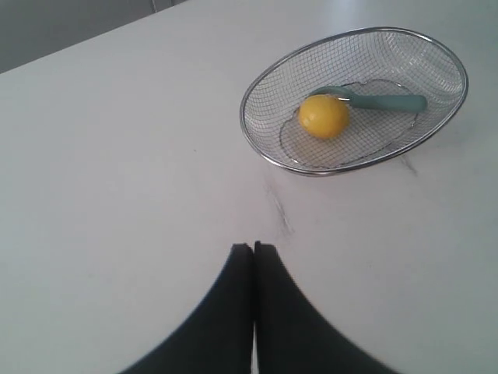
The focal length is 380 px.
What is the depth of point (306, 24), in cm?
68.8
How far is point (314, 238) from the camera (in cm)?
44.7
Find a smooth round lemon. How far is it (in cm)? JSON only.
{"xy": [324, 114], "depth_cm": 47.9}
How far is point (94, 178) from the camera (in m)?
0.528
